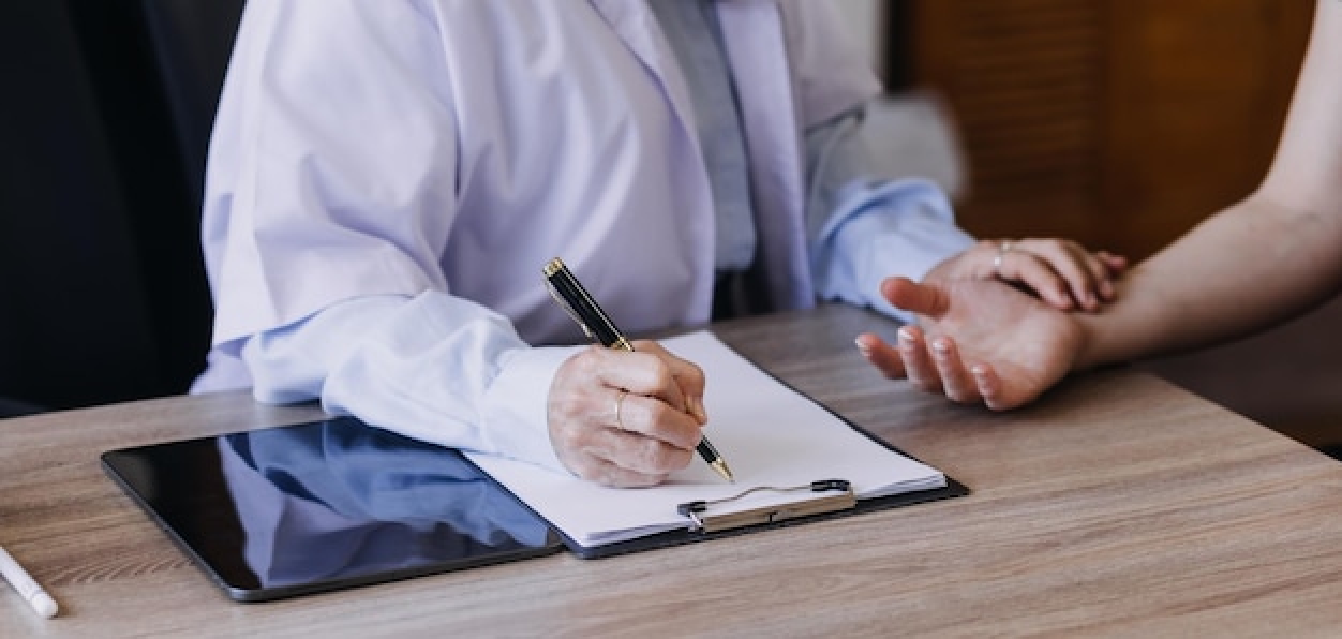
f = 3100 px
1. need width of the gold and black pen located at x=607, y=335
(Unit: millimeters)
11
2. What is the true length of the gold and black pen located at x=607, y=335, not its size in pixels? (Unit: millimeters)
148
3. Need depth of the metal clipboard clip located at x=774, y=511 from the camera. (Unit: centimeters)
152.3
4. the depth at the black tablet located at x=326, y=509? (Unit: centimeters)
155.7
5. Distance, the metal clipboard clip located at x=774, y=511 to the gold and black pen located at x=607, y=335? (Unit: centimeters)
14.8
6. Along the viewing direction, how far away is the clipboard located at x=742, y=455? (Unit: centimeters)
160.1
